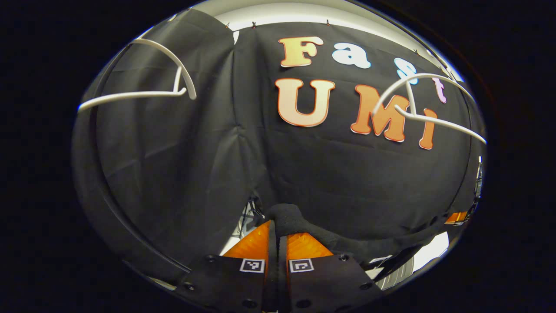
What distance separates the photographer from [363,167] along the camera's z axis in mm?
767

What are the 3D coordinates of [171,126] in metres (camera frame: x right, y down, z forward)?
(-0.463, -0.157, 0.462)

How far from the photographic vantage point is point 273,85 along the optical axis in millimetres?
778

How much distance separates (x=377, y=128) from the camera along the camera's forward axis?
0.630 m

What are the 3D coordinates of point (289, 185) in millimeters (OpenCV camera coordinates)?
(89, 233, 997)

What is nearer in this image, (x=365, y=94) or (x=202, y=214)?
(x=365, y=94)

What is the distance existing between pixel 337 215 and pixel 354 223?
7.25 inches

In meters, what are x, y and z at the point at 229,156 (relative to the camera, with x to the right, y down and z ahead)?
(-0.309, -0.009, 0.860)

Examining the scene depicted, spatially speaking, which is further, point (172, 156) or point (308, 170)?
point (308, 170)

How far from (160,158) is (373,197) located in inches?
50.05

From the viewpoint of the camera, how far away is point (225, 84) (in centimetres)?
71.6

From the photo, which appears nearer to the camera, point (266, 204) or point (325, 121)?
point (325, 121)

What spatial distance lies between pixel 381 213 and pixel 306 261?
1.099m

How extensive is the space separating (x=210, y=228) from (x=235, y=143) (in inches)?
26.75

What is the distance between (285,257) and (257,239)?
0.036 meters

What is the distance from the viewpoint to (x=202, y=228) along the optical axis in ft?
2.246

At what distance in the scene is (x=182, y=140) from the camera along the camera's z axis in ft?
1.779

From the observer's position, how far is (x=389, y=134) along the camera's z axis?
60.3 cm

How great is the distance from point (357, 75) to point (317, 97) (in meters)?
0.307

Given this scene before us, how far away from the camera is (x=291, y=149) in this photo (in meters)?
0.887

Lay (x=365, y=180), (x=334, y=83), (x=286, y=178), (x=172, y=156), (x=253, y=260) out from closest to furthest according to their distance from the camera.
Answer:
(x=253, y=260) → (x=172, y=156) → (x=334, y=83) → (x=365, y=180) → (x=286, y=178)

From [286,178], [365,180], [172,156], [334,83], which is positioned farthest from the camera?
[286,178]

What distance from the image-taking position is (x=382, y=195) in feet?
2.392
